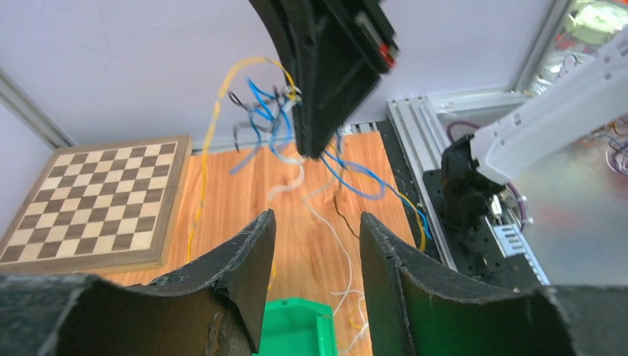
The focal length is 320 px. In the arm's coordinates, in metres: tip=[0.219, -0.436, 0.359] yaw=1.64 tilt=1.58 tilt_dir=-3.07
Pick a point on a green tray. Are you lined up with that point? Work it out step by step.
Green tray: at (297, 328)
Spot straight below the gripper: below the picture
Error right in the picture ≈ -0.070 m
Error up in the picture ≈ 0.042 m
Picture right, in the arm's axes = (cos(yaw), sin(yaw)) = (cos(1.64), sin(1.64)) = (-0.069, 0.998)
Picture up, in the arm's axes = (-sin(yaw), cos(yaw)) = (-0.998, -0.069)
Move = error right × picture right + error up × picture up = -0.070 × (-0.069, 0.998) + 0.042 × (-0.998, -0.069) = (-0.037, -0.073) m
Goal = tip + move = (0.219, -0.436) + (-0.037, -0.073) = (0.182, -0.509) m
Length of the move = √((-0.037)² + (-0.073)²) = 0.082 m
Lined up (within 0.02 m)? 0.082 ≥ 0.02, so no
